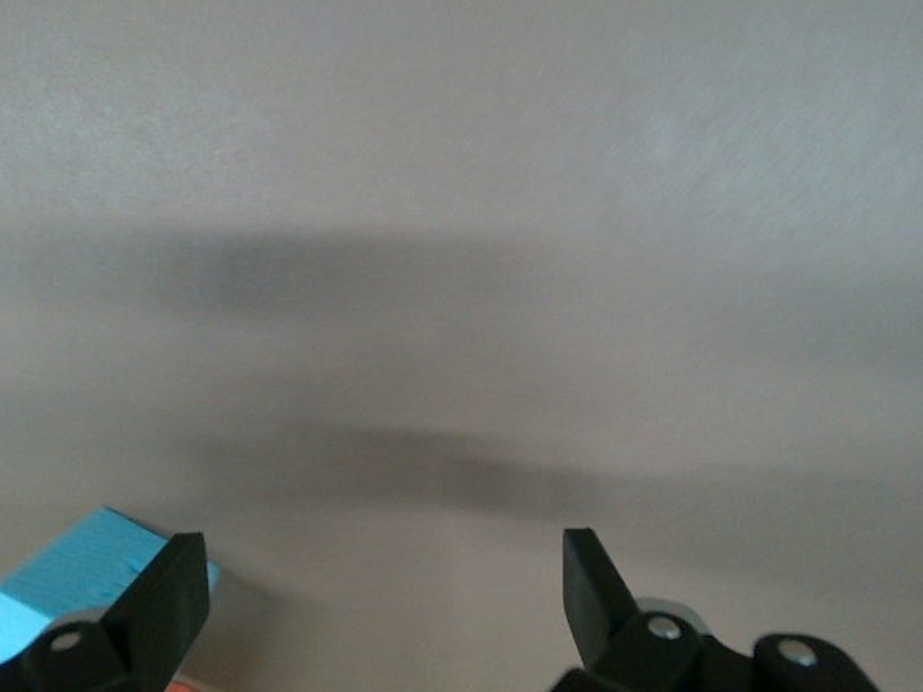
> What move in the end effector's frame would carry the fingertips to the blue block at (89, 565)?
left: 115 mm / down: 40 mm / forward: 58 mm
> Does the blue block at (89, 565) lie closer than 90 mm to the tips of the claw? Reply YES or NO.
NO
